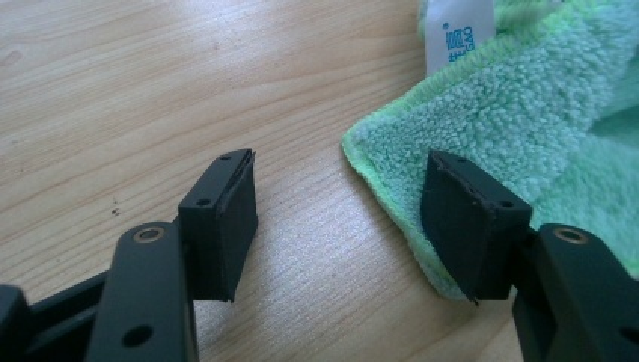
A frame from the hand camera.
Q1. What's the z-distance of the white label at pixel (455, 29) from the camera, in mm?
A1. The camera is 104 millimetres from the white label at pixel (455, 29).

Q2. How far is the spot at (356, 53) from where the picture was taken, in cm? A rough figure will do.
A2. Roughly 14 centimetres from the viewpoint.

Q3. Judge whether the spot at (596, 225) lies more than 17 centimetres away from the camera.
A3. no

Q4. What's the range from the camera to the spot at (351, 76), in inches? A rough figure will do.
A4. The spot at (351, 76) sits about 5 inches away.

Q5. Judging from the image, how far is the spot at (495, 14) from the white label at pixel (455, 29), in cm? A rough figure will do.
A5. Around 1 centimetre, point to point.

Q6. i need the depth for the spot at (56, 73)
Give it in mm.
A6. Around 132 millimetres.

